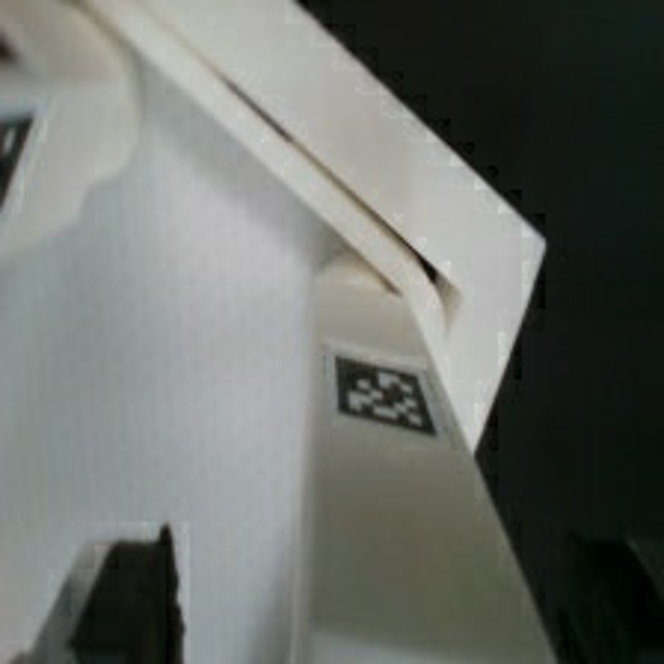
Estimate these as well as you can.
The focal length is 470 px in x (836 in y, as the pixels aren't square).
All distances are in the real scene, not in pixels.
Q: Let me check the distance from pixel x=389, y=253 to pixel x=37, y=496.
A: 14.9 cm
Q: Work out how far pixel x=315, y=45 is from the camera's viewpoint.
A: 14.0 cm
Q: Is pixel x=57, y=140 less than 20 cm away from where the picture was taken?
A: Yes
